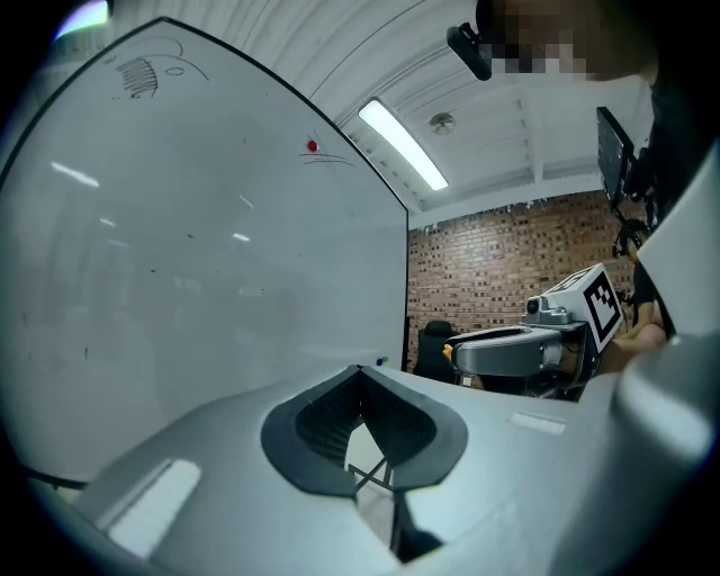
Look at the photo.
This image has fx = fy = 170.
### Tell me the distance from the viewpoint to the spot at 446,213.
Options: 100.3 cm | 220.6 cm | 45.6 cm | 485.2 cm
220.6 cm

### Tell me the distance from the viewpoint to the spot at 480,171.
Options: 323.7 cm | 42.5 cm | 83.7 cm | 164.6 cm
164.6 cm

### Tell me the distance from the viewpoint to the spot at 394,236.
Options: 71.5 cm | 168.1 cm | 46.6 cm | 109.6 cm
71.5 cm

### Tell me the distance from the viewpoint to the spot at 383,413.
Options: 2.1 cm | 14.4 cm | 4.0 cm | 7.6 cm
7.6 cm

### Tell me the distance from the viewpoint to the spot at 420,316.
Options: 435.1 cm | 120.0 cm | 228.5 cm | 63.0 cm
228.5 cm

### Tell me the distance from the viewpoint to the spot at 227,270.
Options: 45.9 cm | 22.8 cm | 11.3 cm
22.8 cm

